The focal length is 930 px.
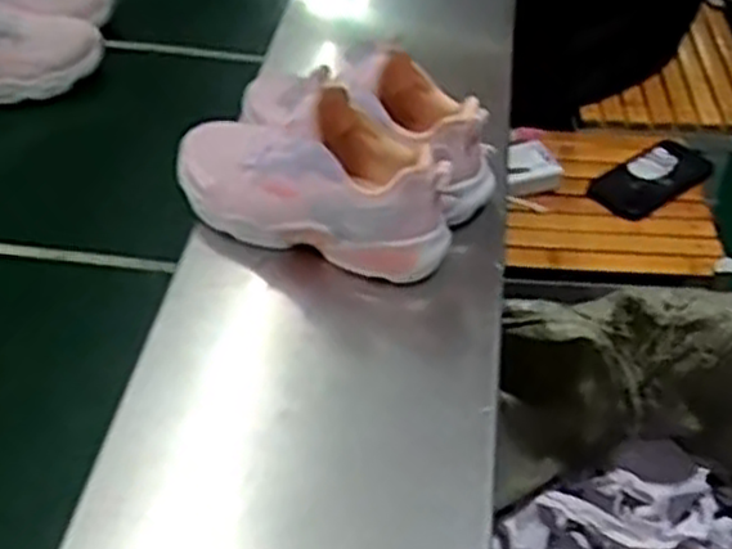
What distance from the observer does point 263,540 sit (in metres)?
0.524

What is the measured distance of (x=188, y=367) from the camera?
60.5cm

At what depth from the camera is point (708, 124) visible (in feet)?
4.033

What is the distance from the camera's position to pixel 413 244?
632 mm

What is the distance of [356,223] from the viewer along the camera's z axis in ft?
2.083

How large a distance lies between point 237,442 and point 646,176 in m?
0.680

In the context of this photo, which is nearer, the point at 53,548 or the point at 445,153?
the point at 53,548

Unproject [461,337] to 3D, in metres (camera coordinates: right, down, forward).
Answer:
(0.069, 0.045, 0.667)

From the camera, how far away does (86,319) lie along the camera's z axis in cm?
66.4

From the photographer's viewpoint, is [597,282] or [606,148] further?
[606,148]

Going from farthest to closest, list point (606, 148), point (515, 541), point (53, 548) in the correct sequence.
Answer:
point (606, 148) → point (515, 541) → point (53, 548)

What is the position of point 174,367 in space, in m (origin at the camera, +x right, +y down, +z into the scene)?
(-0.122, 0.059, 0.604)

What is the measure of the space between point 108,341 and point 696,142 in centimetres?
88.6

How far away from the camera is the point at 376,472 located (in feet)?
1.835

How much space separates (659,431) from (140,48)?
2.034 ft

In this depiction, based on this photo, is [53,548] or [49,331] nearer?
[53,548]

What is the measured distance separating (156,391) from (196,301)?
90 millimetres

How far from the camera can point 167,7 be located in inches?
41.36

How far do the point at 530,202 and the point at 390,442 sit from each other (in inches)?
20.85

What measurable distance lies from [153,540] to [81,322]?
0.200 meters

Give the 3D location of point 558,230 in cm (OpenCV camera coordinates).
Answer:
(21.6, -4.9, 102.9)

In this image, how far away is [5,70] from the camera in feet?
2.743

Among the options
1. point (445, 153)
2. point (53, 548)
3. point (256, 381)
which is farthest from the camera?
point (445, 153)
